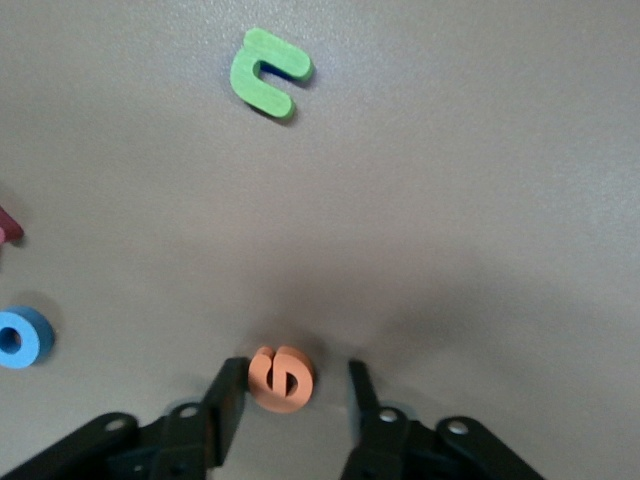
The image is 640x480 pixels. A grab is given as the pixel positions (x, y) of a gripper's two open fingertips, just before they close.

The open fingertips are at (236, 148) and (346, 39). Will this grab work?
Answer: Yes

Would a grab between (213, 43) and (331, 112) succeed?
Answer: Yes

